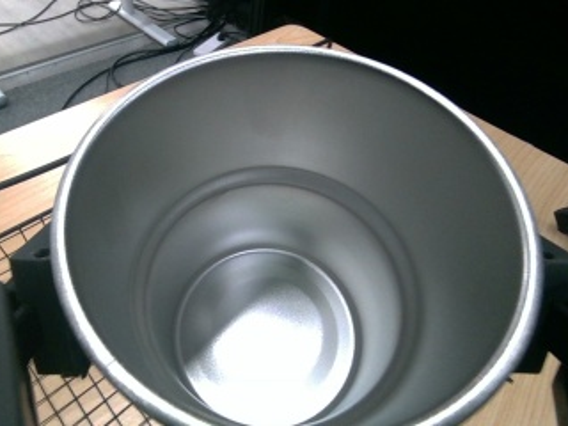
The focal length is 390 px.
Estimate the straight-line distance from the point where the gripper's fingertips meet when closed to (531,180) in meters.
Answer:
0.42

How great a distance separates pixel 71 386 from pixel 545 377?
0.32 metres

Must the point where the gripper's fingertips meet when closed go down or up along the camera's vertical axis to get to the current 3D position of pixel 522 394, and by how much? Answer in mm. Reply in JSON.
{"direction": "down", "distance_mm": 129}

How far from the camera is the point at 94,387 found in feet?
0.76

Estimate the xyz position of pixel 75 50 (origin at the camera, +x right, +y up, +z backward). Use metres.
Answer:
(-0.925, 0.721, -1.625)

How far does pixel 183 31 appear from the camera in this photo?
1.88 metres

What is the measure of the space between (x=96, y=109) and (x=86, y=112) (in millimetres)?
12

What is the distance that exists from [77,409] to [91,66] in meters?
1.69

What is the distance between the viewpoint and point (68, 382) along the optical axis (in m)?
0.23

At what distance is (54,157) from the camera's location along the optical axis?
35.9 cm

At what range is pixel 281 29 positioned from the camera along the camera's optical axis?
578mm

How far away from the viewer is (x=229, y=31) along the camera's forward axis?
6.034 feet

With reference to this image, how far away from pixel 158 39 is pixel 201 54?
23.6 centimetres

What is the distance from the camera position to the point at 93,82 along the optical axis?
4.948 ft

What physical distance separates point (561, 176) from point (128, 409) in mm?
472

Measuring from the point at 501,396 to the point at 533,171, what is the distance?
0.870ft

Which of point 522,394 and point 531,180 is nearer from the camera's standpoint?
point 522,394

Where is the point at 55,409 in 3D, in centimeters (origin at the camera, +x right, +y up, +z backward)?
(-13.8, -11.9, -22.0)

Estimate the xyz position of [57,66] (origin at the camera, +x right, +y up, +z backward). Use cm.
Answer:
(-95.5, 61.9, -154.0)

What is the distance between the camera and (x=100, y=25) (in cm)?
177.4

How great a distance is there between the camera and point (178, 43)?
1.74 m
